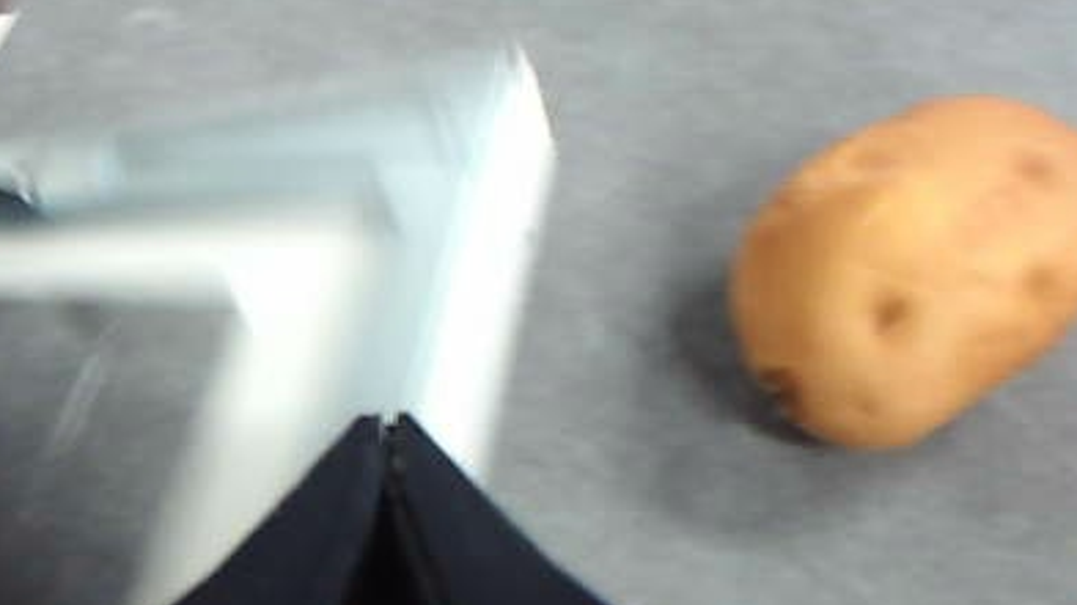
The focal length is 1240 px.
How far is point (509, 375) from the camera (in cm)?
29.3
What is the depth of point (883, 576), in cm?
27.0
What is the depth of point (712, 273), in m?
0.309
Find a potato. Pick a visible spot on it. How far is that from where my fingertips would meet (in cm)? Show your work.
Where the fingertips would meet: at (393, 504), depth: about 12.3 cm
Potato: at (927, 257), depth: about 25.0 cm
Forward = object depth - fingertip depth = 25.0 - 12.3 = 12.7 cm
Right of the fingertips: about 10.8 cm
Down from the fingertips: about -1.9 cm
Total distance = sqrt(forward^2 + right^2 + down^2) = sqrt(12.7^2 + 10.8^2 + (-1.9)^2) = 16.8 cm
